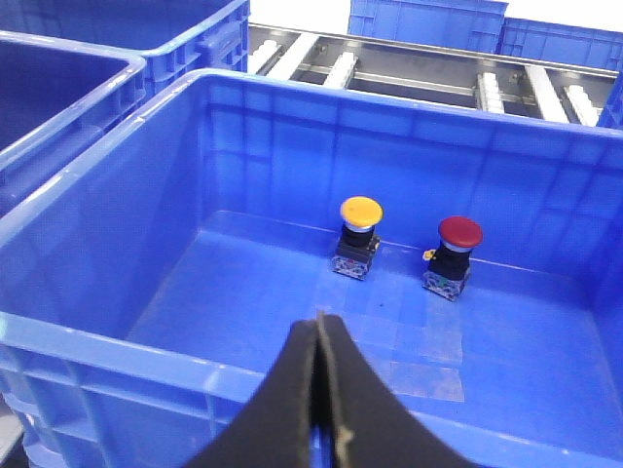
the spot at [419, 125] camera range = 41.6cm
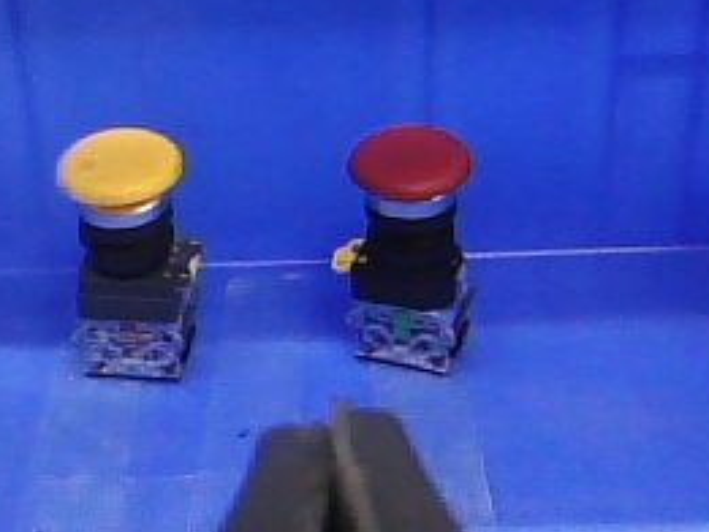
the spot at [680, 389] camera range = 41.4cm
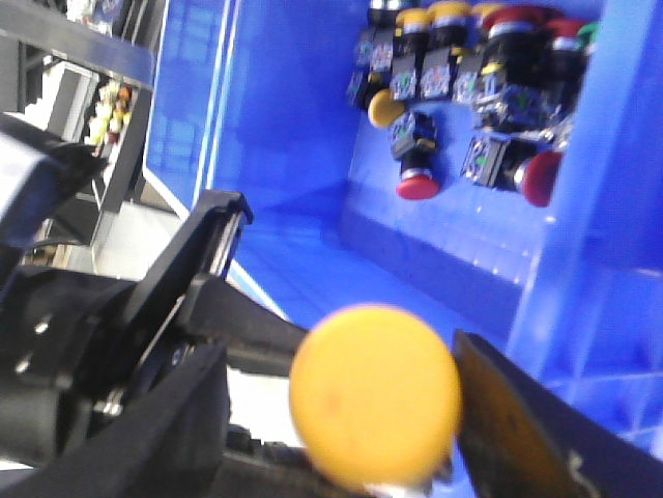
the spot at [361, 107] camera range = 54.8cm
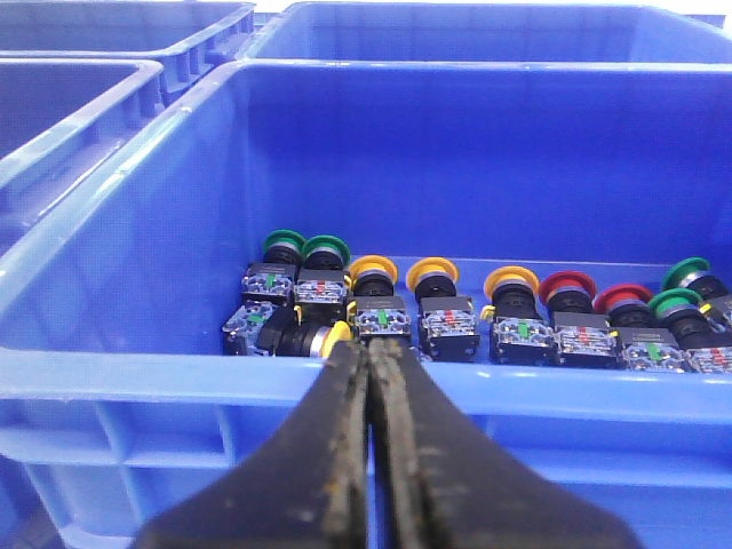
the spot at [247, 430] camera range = 13.9cm
